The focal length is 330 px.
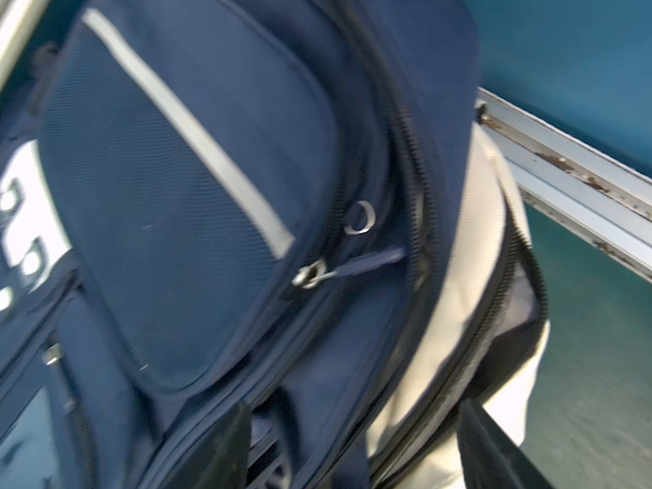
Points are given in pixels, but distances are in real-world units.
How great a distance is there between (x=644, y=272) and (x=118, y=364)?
0.874 feet

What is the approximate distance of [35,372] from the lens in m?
0.202

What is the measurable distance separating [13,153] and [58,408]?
0.183m

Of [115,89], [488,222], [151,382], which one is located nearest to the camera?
[488,222]

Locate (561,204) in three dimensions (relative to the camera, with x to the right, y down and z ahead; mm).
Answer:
(128, -20, 169)

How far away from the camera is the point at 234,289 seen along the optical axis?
138 millimetres

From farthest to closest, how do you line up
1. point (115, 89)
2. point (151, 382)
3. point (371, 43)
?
point (115, 89) > point (151, 382) > point (371, 43)

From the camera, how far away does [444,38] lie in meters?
0.127

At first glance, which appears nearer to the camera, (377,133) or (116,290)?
(377,133)

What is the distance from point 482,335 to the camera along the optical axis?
13.1 centimetres

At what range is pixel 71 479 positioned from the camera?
0.175 meters

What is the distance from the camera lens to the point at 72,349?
189mm

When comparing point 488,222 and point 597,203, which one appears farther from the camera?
point 597,203

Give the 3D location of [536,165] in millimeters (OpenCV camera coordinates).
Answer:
(118, -41, 176)

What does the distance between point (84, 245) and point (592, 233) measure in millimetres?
274

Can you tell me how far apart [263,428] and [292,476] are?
0.068 ft

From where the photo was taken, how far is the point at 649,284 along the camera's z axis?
149 millimetres

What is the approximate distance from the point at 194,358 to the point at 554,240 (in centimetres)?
18.7

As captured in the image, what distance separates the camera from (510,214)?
13.9 cm

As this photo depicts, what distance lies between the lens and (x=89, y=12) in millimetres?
217

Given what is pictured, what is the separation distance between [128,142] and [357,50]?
132 mm

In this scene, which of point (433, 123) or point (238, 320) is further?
point (238, 320)

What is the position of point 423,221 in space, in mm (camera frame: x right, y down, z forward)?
(35, -8, 113)
